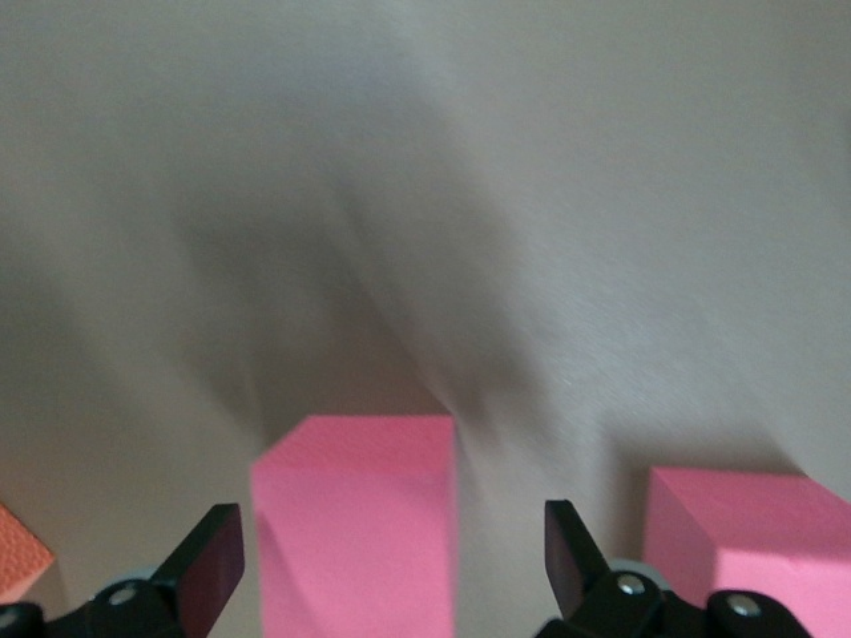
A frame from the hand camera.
I need to move sideways to line up with the pink block near (x=353, y=495), and the move is 1.1cm to the left.
In the gripper's camera frame, the direction toward the pink block near (x=353, y=495) is up.
